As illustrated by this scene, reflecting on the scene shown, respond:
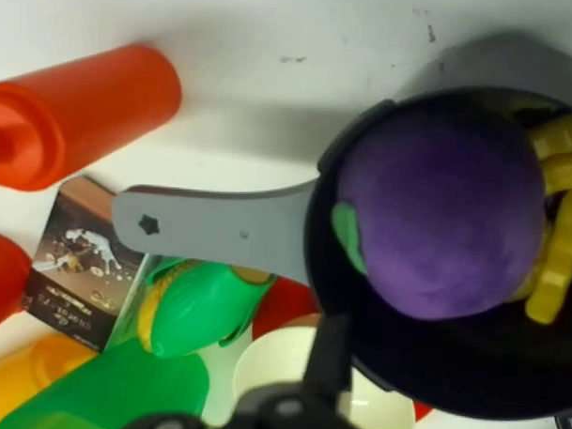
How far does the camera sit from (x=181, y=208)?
23.9cm

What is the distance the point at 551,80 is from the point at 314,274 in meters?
0.094

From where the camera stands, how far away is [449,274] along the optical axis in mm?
193

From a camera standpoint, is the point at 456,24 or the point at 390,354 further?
the point at 456,24

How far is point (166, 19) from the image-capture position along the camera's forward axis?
298 millimetres

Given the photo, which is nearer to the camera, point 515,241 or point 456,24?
point 515,241

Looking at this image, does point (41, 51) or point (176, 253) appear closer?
point (176, 253)

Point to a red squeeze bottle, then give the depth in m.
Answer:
[69, 114], 0.237 m

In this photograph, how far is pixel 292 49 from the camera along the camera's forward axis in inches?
11.15

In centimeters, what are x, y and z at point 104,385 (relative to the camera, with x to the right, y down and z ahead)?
(-7.8, 7.6, 31.7)

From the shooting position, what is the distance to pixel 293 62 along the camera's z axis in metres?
0.285

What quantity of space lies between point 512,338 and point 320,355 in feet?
0.468

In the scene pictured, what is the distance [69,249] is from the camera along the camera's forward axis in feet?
1.111

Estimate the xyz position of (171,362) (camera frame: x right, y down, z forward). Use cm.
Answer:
(-5.3, 7.1, 33.8)

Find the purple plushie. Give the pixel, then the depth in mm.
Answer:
(445, 203), 189 mm

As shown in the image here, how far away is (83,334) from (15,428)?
5.5 centimetres

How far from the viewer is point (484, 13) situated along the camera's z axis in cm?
25.1

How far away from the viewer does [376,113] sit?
0.190 m

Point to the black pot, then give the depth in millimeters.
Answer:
[511,374], 236 millimeters

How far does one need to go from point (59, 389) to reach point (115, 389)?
0.075 ft
